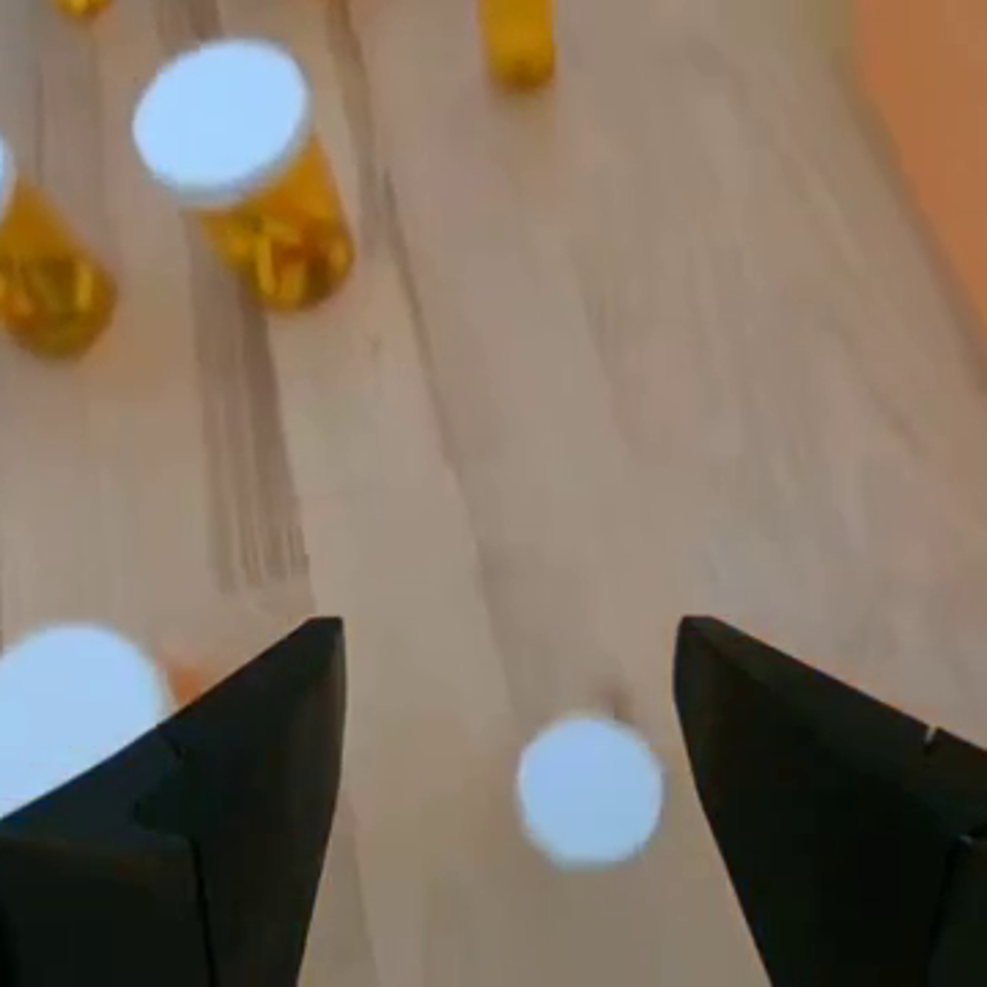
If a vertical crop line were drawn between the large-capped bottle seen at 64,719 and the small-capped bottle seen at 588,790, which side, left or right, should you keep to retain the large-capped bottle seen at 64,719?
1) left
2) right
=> 1
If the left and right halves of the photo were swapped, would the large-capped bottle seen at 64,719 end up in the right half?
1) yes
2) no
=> 1
